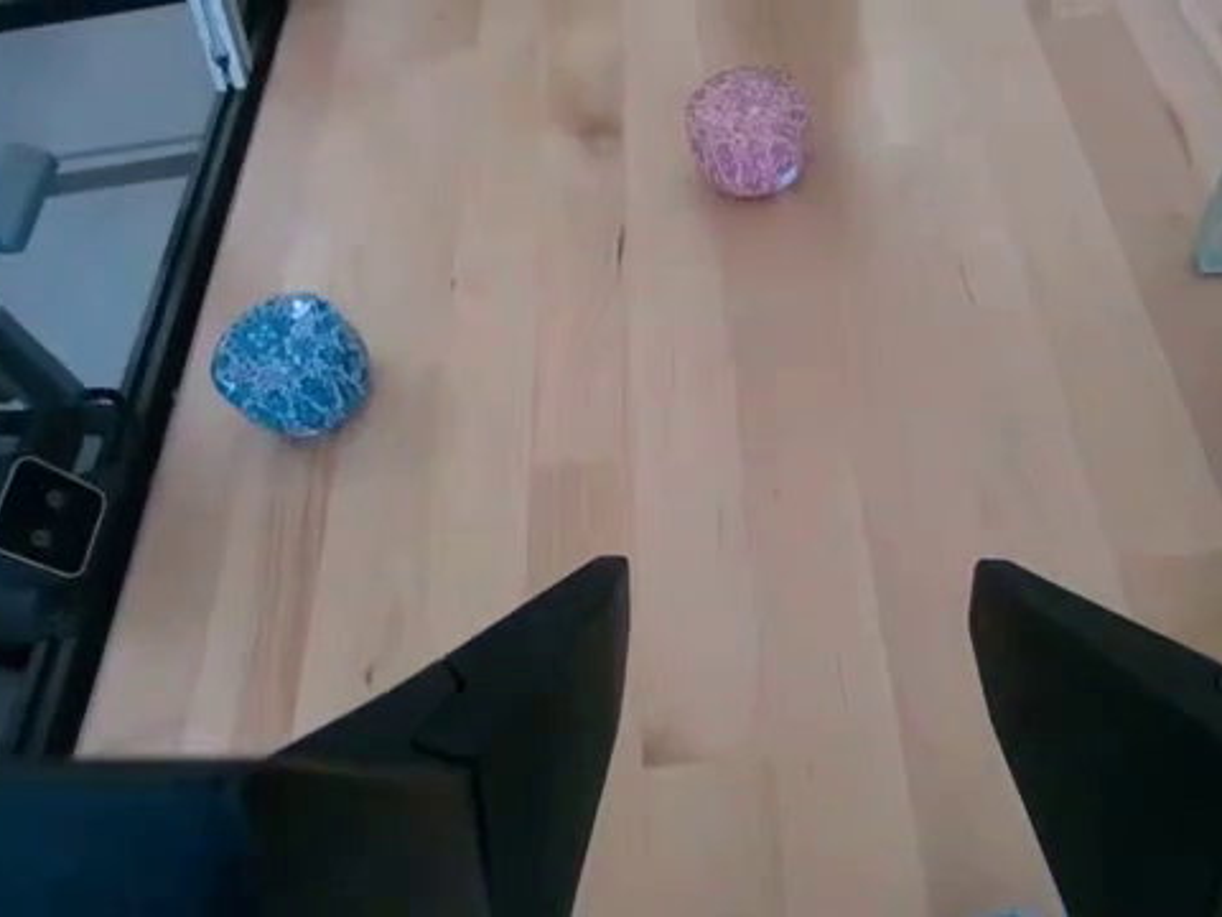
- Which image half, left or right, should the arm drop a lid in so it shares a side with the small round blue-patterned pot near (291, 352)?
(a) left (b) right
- (a) left
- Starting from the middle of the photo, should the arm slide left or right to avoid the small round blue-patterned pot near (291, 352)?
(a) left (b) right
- (b) right
